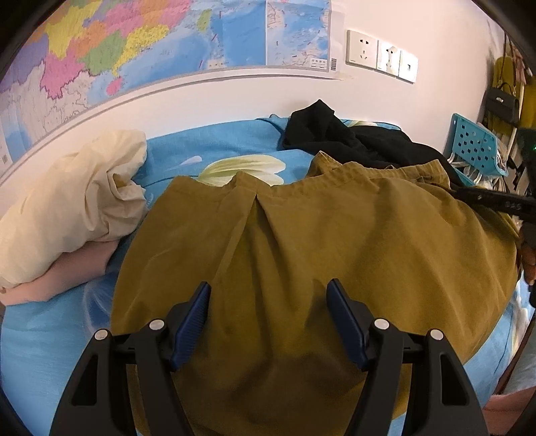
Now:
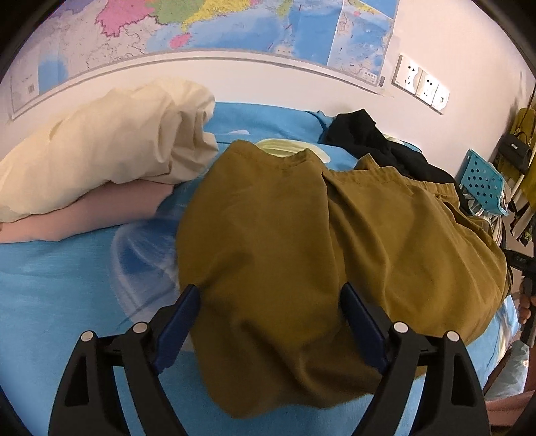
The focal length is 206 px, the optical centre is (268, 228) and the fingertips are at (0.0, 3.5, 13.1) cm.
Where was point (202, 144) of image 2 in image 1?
[126, 201]
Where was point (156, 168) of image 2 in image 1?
[93, 234]
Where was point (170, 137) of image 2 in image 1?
[93, 206]
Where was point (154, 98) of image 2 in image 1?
[82, 167]
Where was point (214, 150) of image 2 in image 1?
[141, 201]
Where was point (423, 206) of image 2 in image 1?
[388, 205]
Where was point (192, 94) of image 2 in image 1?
[120, 145]
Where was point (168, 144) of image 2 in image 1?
[92, 213]
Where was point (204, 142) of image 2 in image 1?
[125, 199]
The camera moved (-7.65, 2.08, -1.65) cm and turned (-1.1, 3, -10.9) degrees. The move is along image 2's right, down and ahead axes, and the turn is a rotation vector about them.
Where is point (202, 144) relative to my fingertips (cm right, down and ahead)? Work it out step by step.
Match in image 1: (126, 201)
Lens distortion: too large to triangulate
Estimated depth ≈ 17.3 cm
Right of the camera ≈ -6.1 cm
Down from the camera ≈ -7.8 cm
Offset = (right, down, depth) - fingertips = (-6.1, -7.8, 17.3) - (0.0, 3.5, 13.1) = (-6.1, -11.3, 4.2) cm
Between the fingers? no
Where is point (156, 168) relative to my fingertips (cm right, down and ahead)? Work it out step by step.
Match in image 1: (93, 234)
Lens distortion: too large to triangulate
Estimated depth ≈ 15.0 cm
Right of the camera ≈ -9.4 cm
Down from the camera ≈ -5.1 cm
Offset = (right, down, depth) - fingertips = (-9.4, -5.1, 15.0) - (0.0, 3.5, 13.1) = (-9.4, -8.6, 1.9) cm
Between the fingers? no
